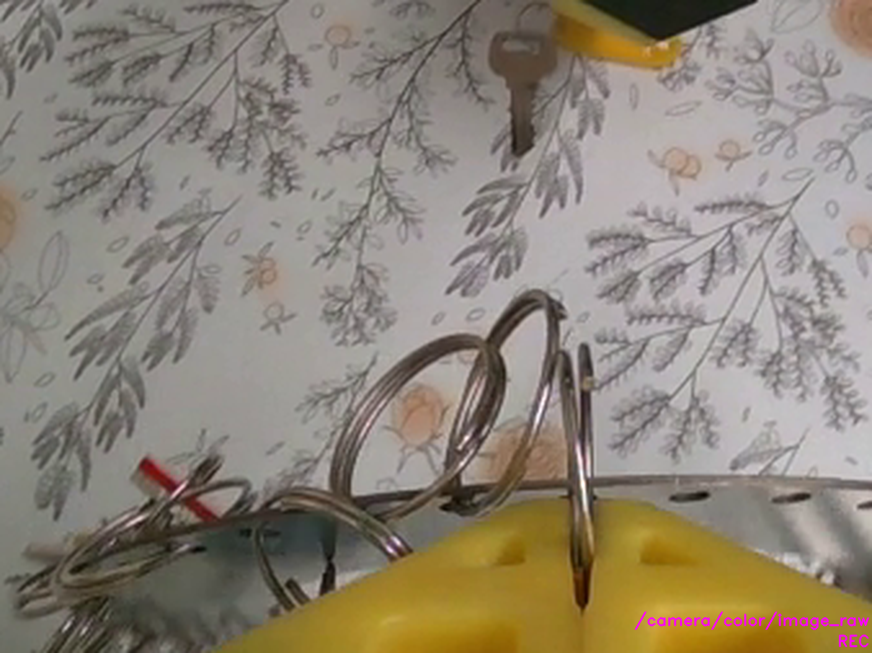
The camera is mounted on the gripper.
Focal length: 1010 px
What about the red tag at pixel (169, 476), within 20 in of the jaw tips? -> yes
